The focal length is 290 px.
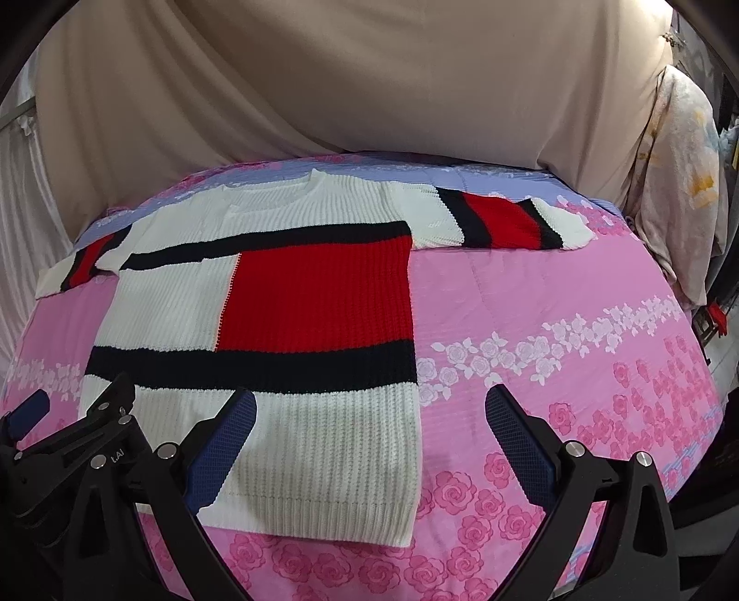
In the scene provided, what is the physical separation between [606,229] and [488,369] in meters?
0.502

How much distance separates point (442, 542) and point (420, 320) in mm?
217

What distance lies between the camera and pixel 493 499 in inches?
7.08

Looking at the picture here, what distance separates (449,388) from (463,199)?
333mm

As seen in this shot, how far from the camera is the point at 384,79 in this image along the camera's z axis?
388mm

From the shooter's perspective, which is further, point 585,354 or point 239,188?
point 239,188

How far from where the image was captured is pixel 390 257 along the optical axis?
336 mm

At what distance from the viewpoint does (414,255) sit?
0.365m

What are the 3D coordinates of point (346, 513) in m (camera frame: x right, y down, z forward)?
(-0.017, 0.153, 0.174)

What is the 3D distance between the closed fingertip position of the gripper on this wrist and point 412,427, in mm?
108

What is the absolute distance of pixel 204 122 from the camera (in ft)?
1.523

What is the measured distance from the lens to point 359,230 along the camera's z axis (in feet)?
1.234

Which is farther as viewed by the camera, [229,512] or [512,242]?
[512,242]

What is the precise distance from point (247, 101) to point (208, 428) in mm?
620

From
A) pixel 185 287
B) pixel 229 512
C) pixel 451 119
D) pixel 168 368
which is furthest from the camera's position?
pixel 451 119

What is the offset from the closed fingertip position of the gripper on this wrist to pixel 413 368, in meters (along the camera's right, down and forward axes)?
(0.038, 0.016, 0.119)

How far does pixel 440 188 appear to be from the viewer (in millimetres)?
461

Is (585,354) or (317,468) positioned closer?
(317,468)

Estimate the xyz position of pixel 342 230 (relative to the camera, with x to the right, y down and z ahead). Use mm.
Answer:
(-35, -106, 378)

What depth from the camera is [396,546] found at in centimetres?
15.1

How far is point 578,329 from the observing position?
0.288 metres

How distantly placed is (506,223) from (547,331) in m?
0.195

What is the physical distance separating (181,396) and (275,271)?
0.180m

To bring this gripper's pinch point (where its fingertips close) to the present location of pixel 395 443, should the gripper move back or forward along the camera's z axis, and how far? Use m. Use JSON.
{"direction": "forward", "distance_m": 0.079}

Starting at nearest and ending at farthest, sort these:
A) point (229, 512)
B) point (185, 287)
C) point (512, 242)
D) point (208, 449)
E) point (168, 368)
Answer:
1. point (208, 449)
2. point (229, 512)
3. point (168, 368)
4. point (185, 287)
5. point (512, 242)

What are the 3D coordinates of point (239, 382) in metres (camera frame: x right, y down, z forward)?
(-0.120, 0.067, 0.238)

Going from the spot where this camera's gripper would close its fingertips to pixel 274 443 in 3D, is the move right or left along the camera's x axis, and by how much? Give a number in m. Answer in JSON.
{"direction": "left", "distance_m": 0.079}
